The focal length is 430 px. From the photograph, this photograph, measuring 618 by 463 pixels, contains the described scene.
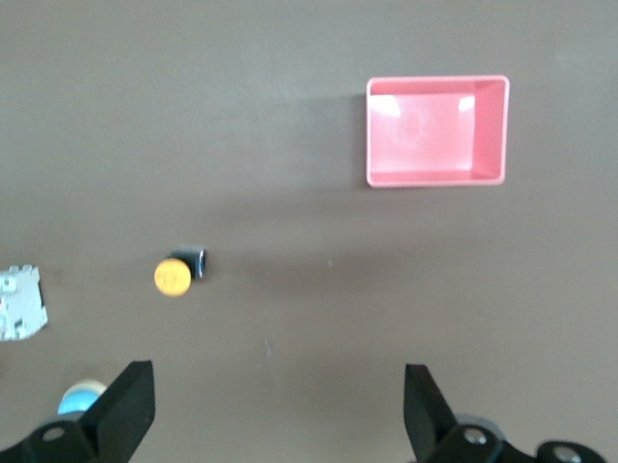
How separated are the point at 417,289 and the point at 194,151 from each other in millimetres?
323

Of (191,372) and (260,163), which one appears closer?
(260,163)

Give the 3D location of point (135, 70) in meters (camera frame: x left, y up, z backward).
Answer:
(0.201, 0.188, -0.488)

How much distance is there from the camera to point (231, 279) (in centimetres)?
54.0

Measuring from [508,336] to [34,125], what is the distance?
2.111 feet

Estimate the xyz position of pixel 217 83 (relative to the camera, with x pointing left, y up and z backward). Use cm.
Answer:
(10.6, 17.3, -49.1)

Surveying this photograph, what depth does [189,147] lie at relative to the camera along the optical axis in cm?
50.6

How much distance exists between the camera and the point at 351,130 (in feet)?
1.648

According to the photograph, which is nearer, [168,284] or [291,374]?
[168,284]

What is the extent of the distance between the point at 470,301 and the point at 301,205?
0.248 metres

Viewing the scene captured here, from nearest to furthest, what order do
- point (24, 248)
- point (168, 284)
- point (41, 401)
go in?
1. point (168, 284)
2. point (24, 248)
3. point (41, 401)

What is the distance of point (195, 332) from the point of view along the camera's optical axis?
1.818 ft

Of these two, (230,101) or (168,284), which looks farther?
(230,101)

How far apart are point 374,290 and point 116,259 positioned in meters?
0.326

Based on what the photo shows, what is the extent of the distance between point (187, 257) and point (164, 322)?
110 mm

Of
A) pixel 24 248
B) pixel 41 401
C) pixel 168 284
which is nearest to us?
pixel 168 284

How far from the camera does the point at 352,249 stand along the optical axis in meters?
0.532

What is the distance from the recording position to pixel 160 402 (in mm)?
575

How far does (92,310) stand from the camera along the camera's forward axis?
54.8 centimetres

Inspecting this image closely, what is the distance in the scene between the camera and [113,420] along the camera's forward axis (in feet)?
0.391

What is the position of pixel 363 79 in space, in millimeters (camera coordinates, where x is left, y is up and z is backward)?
(-63, 176, -490)

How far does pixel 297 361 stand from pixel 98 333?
0.852ft

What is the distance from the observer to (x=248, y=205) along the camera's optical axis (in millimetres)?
520
